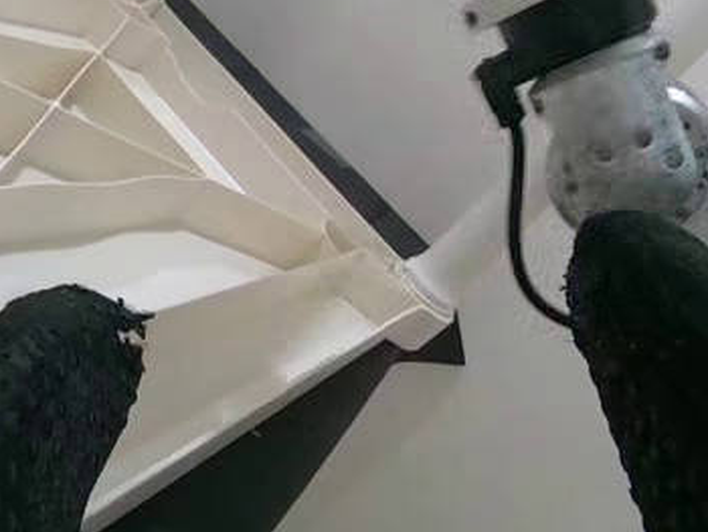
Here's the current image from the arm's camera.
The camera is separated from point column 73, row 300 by 9 cm.
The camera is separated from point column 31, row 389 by 7 cm.
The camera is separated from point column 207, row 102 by 60 cm.
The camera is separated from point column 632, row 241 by 9 cm.
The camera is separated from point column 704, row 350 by 8 cm.
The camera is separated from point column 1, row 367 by 7 cm.
